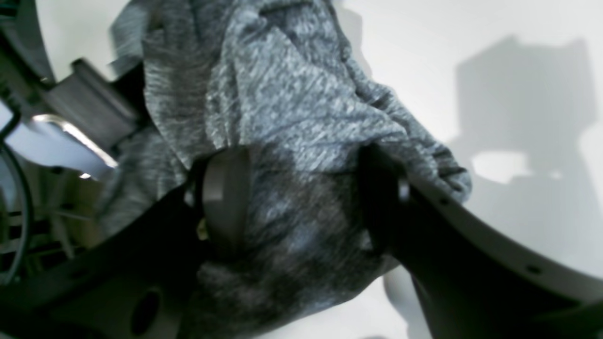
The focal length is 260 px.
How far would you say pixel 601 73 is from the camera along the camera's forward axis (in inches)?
3.39

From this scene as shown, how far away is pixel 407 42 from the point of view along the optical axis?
0.111 m
